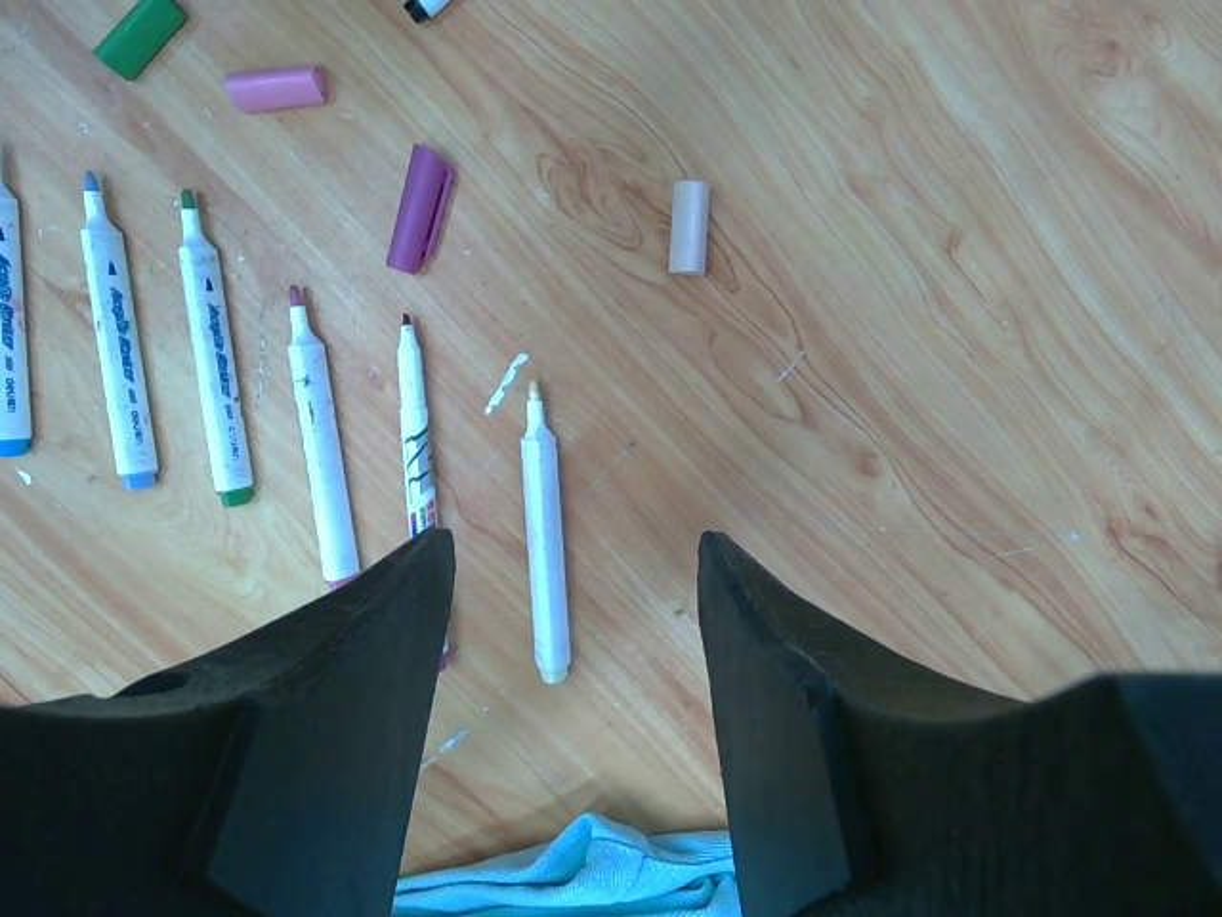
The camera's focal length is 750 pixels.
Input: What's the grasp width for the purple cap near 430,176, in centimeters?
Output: Around 1.5 cm.
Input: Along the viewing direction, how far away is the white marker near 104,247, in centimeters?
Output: Around 25.6 cm.
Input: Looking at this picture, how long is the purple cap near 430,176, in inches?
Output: Around 1.6 in.
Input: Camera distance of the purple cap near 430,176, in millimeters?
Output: Around 251 mm.
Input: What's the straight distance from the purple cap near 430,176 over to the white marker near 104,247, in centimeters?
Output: Around 11.8 cm.
